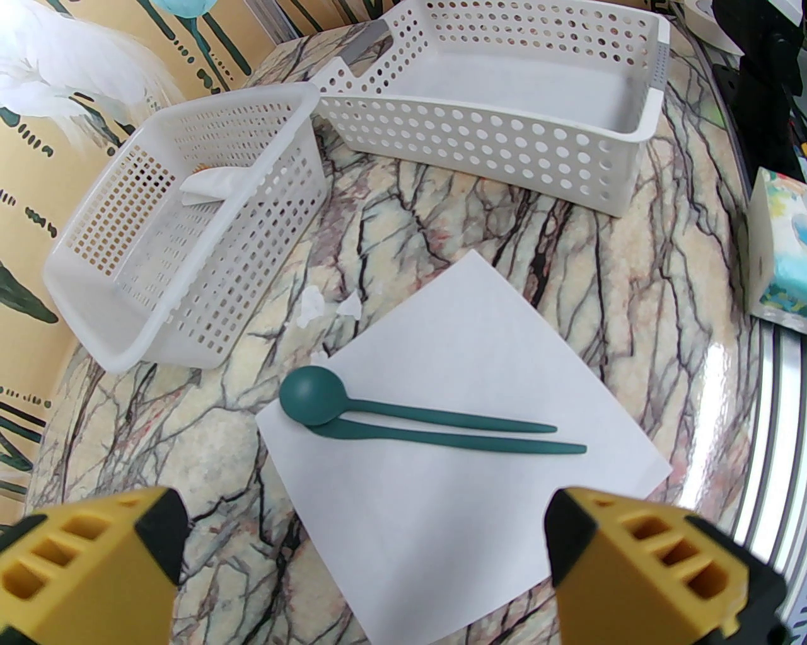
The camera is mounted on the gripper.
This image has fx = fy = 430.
depth relative to the camera, the white basket at (149, 276) vs the white paper napkin at (427, 536): farther or closer?
farther
Suppose the white basket at (149, 276) doesn't move. Would the gripper need to move left to come in line with it? Return a boolean.
true
If the goal is clearance from the white paper napkin at (427, 536), is the correct sideways move for the gripper right or left?
left
Up or down: where is the white paper napkin at (427, 536) in the image relative to the white basket at (149, 276)?
down
